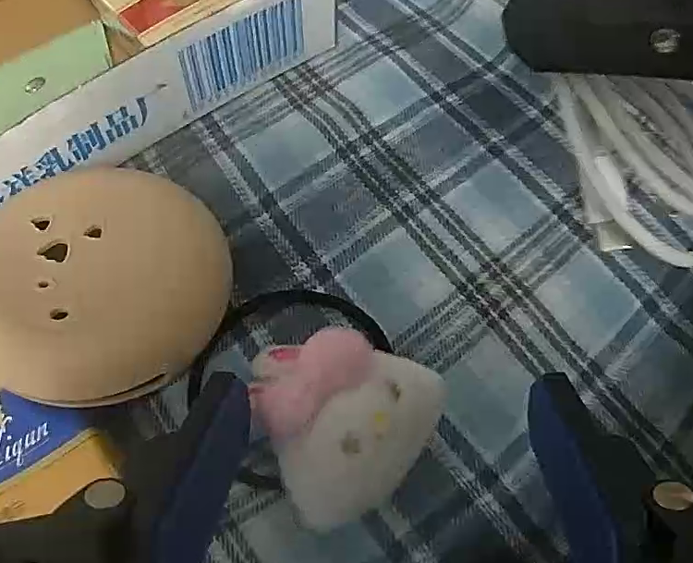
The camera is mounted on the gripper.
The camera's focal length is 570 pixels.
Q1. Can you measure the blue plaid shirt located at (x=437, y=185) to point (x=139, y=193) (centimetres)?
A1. 9.2

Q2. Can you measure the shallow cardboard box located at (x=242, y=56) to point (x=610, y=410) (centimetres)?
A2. 16.2

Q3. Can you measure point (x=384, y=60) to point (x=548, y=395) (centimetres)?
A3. 15.3

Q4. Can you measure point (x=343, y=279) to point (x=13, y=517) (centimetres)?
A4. 11.1

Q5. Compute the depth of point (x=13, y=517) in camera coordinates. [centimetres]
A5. 11.0

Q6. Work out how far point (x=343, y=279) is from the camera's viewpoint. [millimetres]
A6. 164

